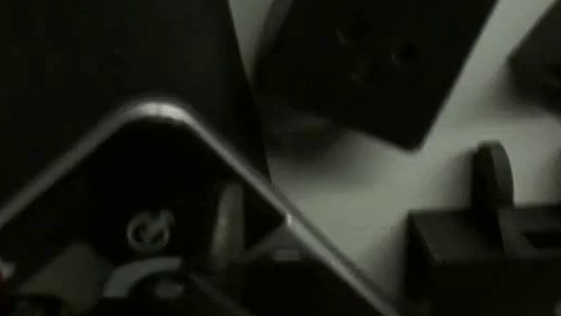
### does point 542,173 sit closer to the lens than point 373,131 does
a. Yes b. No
b.

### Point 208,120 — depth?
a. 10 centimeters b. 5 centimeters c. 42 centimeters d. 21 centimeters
d.

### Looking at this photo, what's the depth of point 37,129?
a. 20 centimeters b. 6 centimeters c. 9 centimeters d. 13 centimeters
a.

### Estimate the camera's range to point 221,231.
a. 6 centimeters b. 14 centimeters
b.

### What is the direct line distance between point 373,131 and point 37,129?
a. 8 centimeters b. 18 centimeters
a.

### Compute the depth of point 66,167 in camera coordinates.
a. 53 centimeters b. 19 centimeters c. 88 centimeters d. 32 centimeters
b.

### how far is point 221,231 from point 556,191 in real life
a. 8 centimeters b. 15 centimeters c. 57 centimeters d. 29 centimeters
b.

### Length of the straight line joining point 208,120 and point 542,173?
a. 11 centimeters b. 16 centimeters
a.

